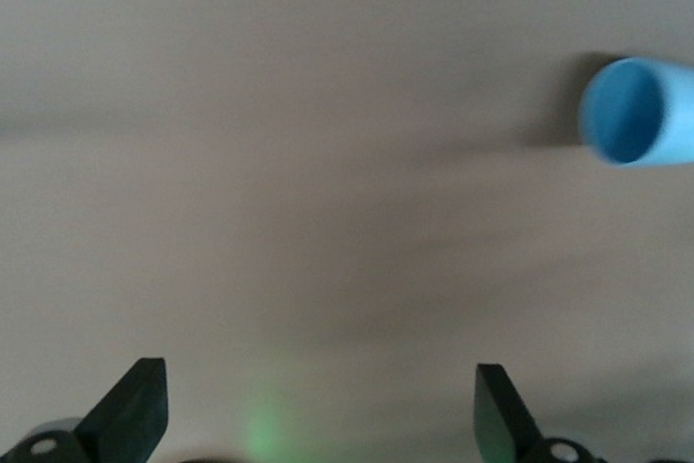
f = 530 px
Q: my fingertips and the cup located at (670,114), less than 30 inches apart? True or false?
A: true
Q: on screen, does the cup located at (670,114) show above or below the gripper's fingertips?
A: above
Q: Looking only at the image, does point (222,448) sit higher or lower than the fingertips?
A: lower
